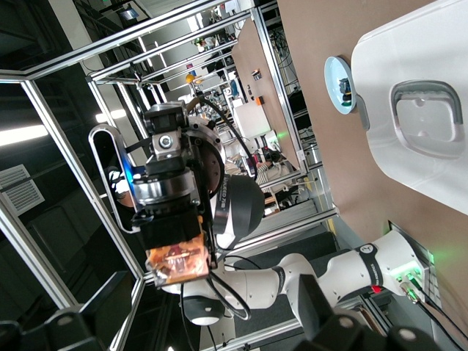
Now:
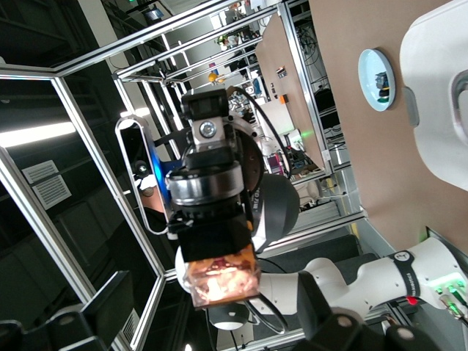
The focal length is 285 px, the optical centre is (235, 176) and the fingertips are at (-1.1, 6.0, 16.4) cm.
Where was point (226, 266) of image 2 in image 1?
[181, 252]
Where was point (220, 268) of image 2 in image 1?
[176, 254]
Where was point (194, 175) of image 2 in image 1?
[153, 179]
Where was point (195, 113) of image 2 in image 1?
[156, 127]
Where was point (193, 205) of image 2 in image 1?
[152, 204]
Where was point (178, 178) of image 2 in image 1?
[140, 182]
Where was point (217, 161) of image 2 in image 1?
[171, 168]
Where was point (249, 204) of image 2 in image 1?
[210, 203]
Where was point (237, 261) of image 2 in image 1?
[189, 248]
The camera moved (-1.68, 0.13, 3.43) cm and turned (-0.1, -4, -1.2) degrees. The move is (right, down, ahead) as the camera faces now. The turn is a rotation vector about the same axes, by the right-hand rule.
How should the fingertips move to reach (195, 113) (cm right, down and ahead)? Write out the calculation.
Same point in image 1: (156, 127)
Lens distortion: small
With the camera's turn undone = (156, 127) rotated by (0.1, 4, 1.2) degrees = (178, 126)
Parallax in x = 178 - 195 = -17 px
Pixels from centre = 178 - 235 = -57 px
Depth = (focal length * move right - pixels from centre * move ahead) / parallax = (285 * (-1.68) - (-57) * 3.43) / (-17) = (-478.8 - (-195.51)) / (-17) = -283.29 / (-17) = 16.7 cm
Right of the camera = (x - centre x) * depth / focal length = (195 - 235) * 16.7 / 285 = -2.3 cm
Down from the camera = (y - centre y) * depth / focal length = (113 - 176) * 16.7 / 285 = -3.7 cm
From the fingertips = (right, down, depth) - fingertips = (-2.3, -3.7, 16.7) - (-1.1, 6.0, 16.4) = (-1.2, -9.7, 0.3) cm
Between the fingers? no
